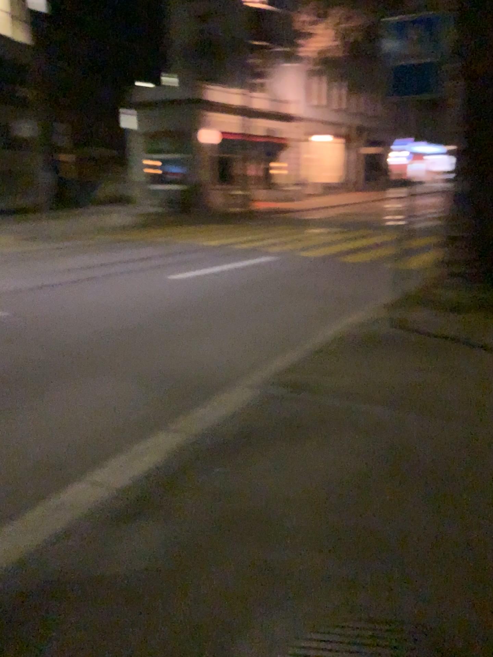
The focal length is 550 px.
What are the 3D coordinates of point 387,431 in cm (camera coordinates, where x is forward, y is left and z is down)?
(349, -90, 70)

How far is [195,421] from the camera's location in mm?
3857

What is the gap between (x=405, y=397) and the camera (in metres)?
4.01

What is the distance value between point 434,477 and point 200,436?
144 centimetres

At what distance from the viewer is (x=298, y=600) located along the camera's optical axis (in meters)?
2.10

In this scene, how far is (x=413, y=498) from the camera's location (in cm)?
275

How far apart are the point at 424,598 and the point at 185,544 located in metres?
1.02

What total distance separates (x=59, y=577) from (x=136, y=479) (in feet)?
2.52

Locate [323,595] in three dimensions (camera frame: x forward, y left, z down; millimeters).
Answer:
(2127, -301, 1057)

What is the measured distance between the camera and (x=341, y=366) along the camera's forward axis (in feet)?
15.3

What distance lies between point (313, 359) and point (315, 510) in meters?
2.30

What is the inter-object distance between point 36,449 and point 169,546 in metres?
1.53

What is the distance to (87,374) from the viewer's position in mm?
4855

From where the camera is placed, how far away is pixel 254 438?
347 centimetres

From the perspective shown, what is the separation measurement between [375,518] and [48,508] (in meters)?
1.62

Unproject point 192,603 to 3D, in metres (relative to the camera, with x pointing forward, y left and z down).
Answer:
(2.11, 0.20, 1.08)

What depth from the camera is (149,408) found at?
13.8ft

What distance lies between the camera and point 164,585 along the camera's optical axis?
2219 millimetres
